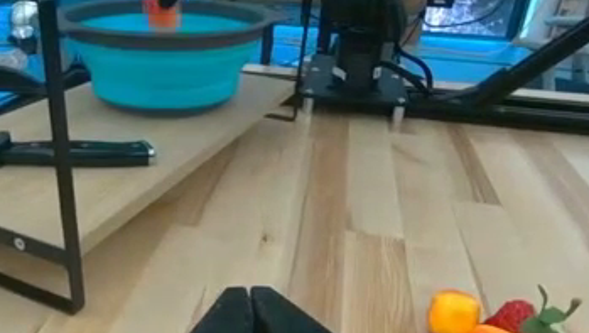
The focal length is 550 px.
<question>Not the pixel distance, the real one: how far is point (66, 200) from point (279, 284)?</question>
<answer>Roughly 15.1 centimeters.</answer>
<question>Point (365, 256) or point (225, 14), farther from camera?</question>
<answer>Point (225, 14).</answer>
<question>Any idea how far point (365, 256) is from point (5, 316)?</question>
<answer>Roughly 24.7 centimeters.</answer>
<question>Estimate how far from the lens point (206, 281) is.</question>
<answer>Roughly 35.3 centimeters.</answer>
<question>What's the distance between point (0, 26) and point (206, 281)?</question>
<answer>Roughly 361.3 centimeters.</answer>
